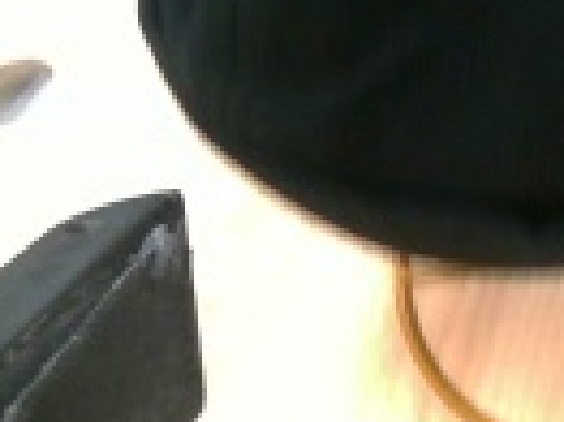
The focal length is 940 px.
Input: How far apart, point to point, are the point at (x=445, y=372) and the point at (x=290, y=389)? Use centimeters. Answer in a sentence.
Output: They're about 5.7 cm apart.
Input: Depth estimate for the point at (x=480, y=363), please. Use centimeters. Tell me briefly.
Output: Depth: 32.6 cm.
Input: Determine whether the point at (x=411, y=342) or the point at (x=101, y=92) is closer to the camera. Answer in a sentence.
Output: The point at (x=411, y=342) is the nearer one.
